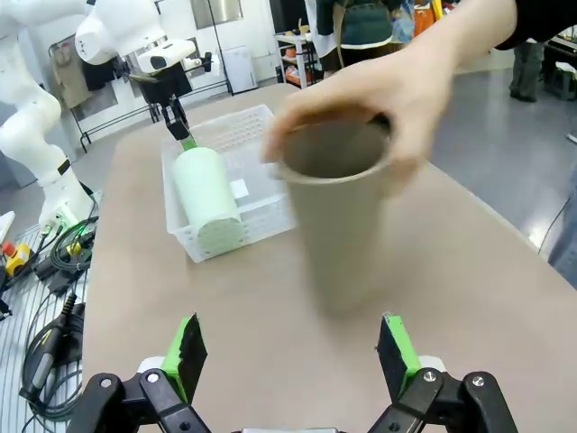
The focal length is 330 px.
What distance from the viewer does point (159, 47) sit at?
0.431 metres

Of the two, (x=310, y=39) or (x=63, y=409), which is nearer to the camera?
(x=63, y=409)

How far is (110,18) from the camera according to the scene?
0.385 metres

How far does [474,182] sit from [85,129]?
405.5cm

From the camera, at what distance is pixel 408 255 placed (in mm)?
388

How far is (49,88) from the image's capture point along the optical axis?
102.46 inches

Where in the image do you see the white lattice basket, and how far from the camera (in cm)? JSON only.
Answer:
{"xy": [248, 127], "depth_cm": 61.6}

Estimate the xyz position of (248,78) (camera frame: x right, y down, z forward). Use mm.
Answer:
(-498, -1785, 3600)

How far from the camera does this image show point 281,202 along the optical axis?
1.361ft

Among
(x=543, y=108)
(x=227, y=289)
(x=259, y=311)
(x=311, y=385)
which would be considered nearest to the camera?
(x=311, y=385)

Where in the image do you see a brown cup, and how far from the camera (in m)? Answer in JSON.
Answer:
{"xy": [337, 226], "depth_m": 0.230}

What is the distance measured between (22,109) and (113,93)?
3.281 metres

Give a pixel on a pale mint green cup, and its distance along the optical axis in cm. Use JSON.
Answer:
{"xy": [207, 193], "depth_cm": 42.6}

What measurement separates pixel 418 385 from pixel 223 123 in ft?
1.914

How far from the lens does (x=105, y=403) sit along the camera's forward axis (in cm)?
7.4

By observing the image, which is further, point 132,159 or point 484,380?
point 132,159

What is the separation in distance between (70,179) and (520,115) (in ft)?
10.744

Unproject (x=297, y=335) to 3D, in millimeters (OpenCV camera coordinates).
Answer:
(7, 112, 334)

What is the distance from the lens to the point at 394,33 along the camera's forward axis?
177.2cm

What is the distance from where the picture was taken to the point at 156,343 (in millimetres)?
348
